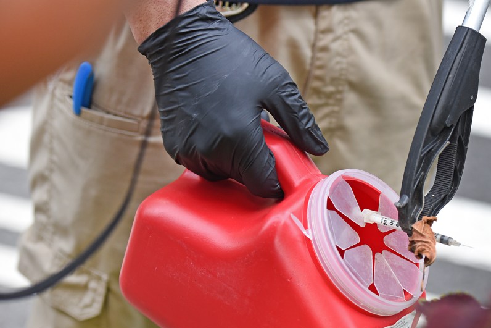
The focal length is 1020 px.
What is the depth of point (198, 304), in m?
0.84
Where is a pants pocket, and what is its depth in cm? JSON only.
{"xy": [84, 195], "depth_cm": 108.5}
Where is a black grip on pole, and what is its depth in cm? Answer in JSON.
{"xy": [442, 130], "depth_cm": 77.3}
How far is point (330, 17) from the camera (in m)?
1.01
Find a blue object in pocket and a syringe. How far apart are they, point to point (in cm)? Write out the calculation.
Blue object in pocket: at (82, 87), depth ≈ 103.6 cm
Syringe: at (396, 225), depth ≈ 82.2 cm
Difference across the image ≈ 33.2 cm
Depth difference = 103.6 − 82.2 = 21.4 cm
Straight-line distance = √(difference across the image² + depth difference²) = √(33.2² + 21.4²) = 39.5 cm
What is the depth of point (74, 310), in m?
1.11
